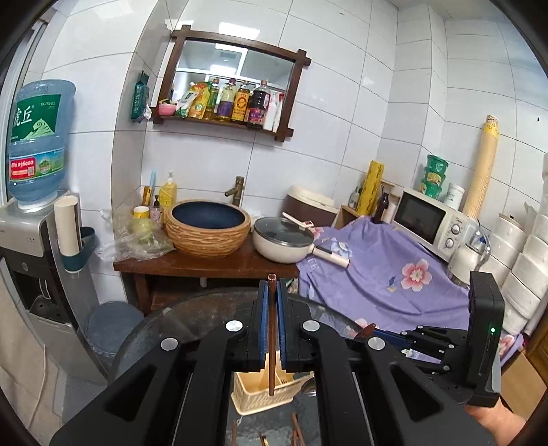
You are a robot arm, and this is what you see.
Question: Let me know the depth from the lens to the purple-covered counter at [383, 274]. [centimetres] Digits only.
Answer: 93.4

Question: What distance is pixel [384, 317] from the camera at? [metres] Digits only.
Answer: 0.796

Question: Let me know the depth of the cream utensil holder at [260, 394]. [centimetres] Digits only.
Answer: 26.5

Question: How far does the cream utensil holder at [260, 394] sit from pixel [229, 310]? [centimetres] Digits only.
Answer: 37.0

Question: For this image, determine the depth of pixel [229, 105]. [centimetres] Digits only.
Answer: 86.6

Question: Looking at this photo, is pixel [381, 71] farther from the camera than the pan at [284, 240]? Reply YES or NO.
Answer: YES.

